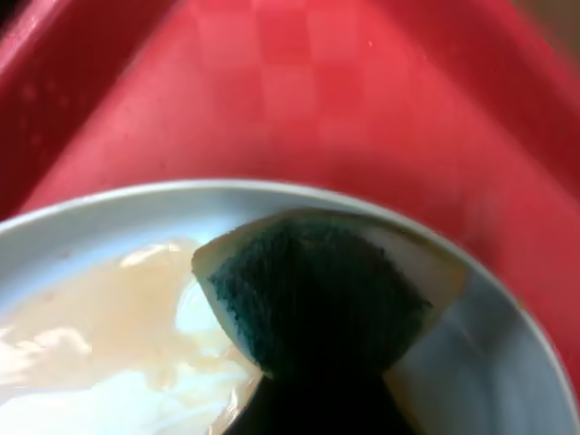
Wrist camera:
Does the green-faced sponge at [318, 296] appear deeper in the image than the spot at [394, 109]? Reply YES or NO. NO.
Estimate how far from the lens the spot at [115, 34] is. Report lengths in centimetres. It's roughly 8.9 centimetres from the lens.
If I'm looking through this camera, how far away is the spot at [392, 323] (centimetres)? I'd say 7.4 centimetres.
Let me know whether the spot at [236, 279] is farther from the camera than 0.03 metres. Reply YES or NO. YES.
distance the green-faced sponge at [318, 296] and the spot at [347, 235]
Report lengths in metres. Straight line: 0.014 metres.
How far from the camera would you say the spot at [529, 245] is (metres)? Maybe 0.109 metres.
